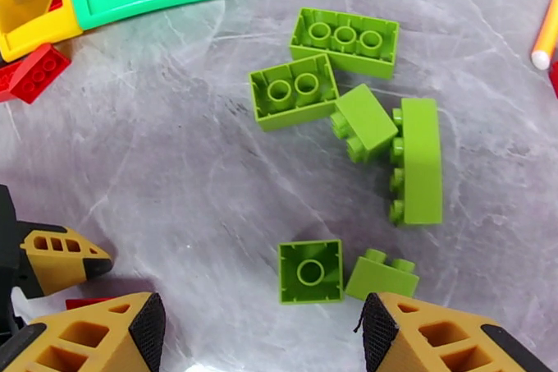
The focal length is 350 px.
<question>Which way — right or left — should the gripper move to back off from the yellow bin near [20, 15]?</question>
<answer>right</answer>
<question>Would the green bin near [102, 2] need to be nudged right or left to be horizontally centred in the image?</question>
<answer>right</answer>
